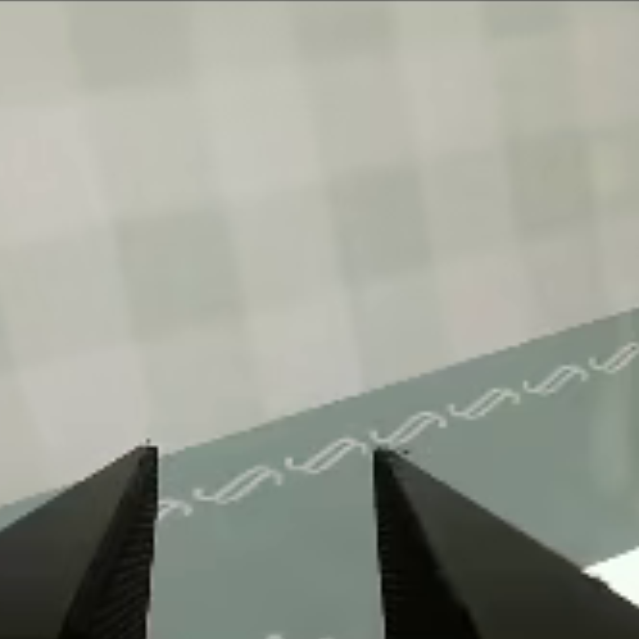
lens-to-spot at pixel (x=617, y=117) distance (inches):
15
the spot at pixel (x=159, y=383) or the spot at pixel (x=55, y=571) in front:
spot at pixel (x=55, y=571)
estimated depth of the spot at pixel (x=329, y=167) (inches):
13
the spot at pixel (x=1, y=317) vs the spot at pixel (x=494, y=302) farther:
spot at pixel (x=494, y=302)
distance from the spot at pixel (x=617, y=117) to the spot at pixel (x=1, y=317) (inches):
10
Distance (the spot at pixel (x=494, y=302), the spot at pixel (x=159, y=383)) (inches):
5
